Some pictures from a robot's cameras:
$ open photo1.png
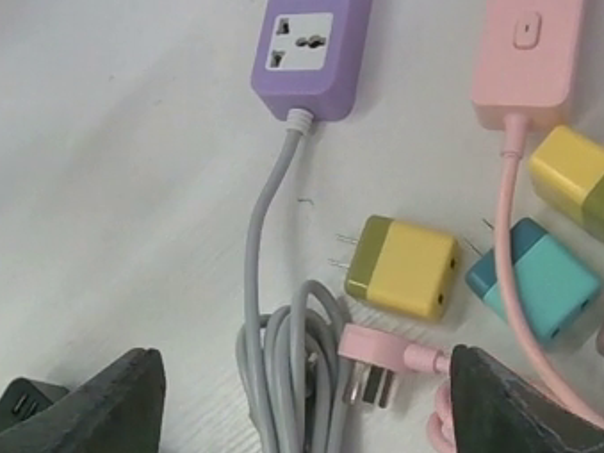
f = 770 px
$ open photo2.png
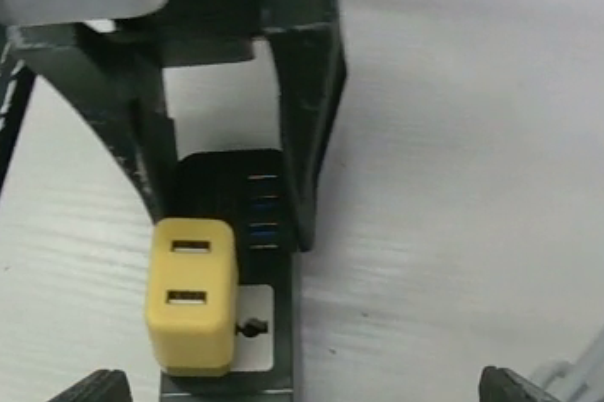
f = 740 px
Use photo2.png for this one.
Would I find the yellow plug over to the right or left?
Left

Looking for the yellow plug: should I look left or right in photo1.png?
Right

